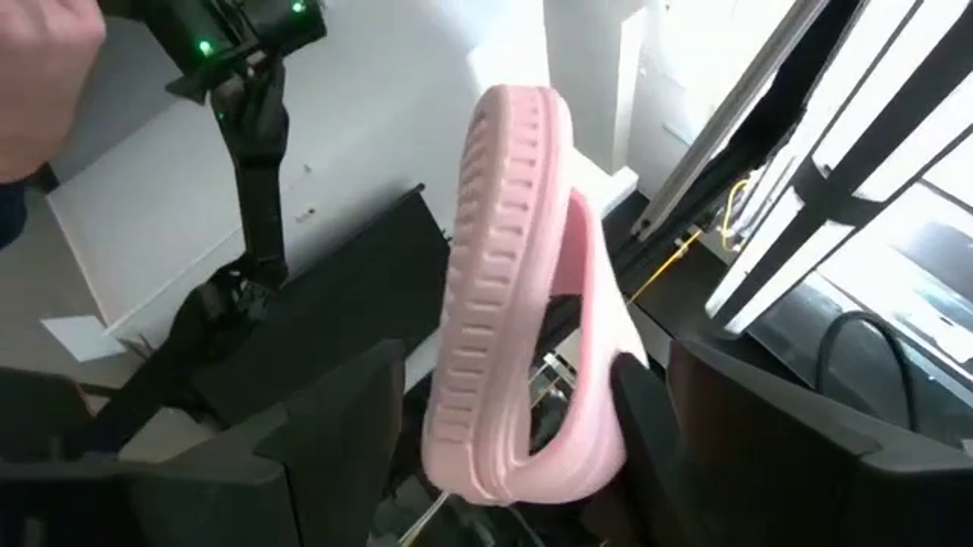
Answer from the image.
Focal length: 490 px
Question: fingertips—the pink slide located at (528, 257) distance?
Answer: My estimate: 23 mm.

